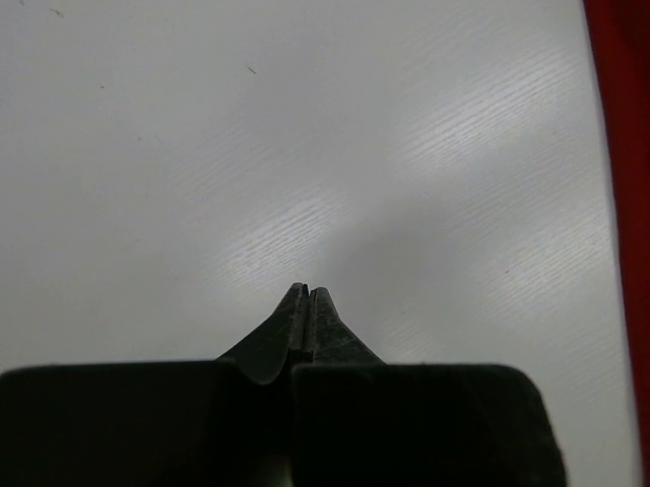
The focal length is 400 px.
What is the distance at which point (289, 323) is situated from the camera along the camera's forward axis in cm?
10.3

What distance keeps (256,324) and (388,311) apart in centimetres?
9.3

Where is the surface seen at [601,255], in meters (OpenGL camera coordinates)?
(0.191, -0.004, -0.274)

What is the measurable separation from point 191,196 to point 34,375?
259 millimetres

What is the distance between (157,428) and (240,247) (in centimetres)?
25.3

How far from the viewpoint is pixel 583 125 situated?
27.1 cm

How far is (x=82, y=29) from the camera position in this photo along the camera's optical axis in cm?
27.6

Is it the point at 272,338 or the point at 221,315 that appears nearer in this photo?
the point at 272,338

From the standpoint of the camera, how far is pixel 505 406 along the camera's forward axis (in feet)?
0.10

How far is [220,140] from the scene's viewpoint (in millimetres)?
276

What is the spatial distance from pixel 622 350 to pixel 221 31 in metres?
0.36

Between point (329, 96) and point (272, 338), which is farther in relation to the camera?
point (329, 96)

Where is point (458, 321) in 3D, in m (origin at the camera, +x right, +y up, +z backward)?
(0.091, -0.050, -0.277)

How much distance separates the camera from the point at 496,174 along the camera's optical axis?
273mm

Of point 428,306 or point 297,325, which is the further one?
point 428,306

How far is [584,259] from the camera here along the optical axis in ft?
0.90

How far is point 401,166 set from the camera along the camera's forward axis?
274 mm

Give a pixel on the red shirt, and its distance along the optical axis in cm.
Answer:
(635, 203), 26.9 cm
